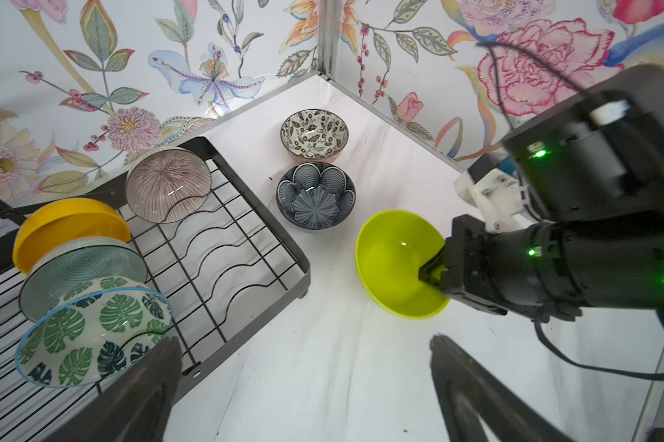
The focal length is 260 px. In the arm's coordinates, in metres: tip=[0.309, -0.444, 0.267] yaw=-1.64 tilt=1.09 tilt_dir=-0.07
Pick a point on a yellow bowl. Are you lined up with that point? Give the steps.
Yellow bowl: pixel (72, 218)
Where the gripper would land if it went straight down: (303, 390)
Error right in the image ≈ -0.265 m
Error up in the image ≈ 0.154 m
Image right, in the arm's axes = (cos(yaw), sin(yaw)) = (cos(-1.64), sin(-1.64)) = (-0.069, -0.998)
Image up, in the arm's axes = (-sin(yaw), cos(yaw)) = (0.998, -0.069)
Move = error right * image right + error up * image up = -0.265 * (-0.069, -0.998) + 0.154 * (0.998, -0.069) = (0.172, 0.254) m
New position = tip + move = (0.309, -0.444) + (0.172, 0.254) = (0.481, -0.190) m
Distance to move = sqrt(0.172^2 + 0.254^2) = 0.307 m
Lined up (within 0.02 m)? 0.307 >= 0.02, so no
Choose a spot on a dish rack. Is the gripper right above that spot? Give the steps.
Dish rack: pixel (229, 266)
Where the gripper would land if it went straight down: (303, 390)
Error right in the image ≈ -0.101 m
Error up in the image ≈ 0.133 m
Image right, in the arm's axes = (cos(yaw), sin(yaw)) = (cos(-1.64), sin(-1.64)) = (-0.069, -0.998)
Image up, in the arm's axes = (-sin(yaw), cos(yaw)) = (0.998, -0.069)
Move = error right * image right + error up * image up = -0.101 * (-0.069, -0.998) + 0.133 * (0.998, -0.069) = (0.140, 0.092) m
New position = tip + move = (0.309, -0.444) + (0.140, 0.092) = (0.449, -0.352) m
Distance to move = sqrt(0.140^2 + 0.092^2) = 0.168 m
Lined up (within 0.02 m)? 0.168 >= 0.02, so no
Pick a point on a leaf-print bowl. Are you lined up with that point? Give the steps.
Leaf-print bowl: pixel (314, 133)
Where the gripper would land if it went straight down: (303, 390)
Error right in the image ≈ 0.023 m
Error up in the image ≈ 0.383 m
Image right, in the arm's axes = (cos(yaw), sin(yaw)) = (cos(-1.64), sin(-1.64)) = (-0.069, -0.998)
Image up, in the arm's axes = (-sin(yaw), cos(yaw)) = (0.998, -0.069)
Move = error right * image right + error up * image up = 0.023 * (-0.069, -0.998) + 0.383 * (0.998, -0.069) = (0.381, -0.049) m
New position = tip + move = (0.309, -0.444) + (0.381, -0.049) = (0.690, -0.493) m
Distance to move = sqrt(0.381^2 + (-0.049)^2) = 0.384 m
Lined up (within 0.02 m)? 0.384 >= 0.02, so no
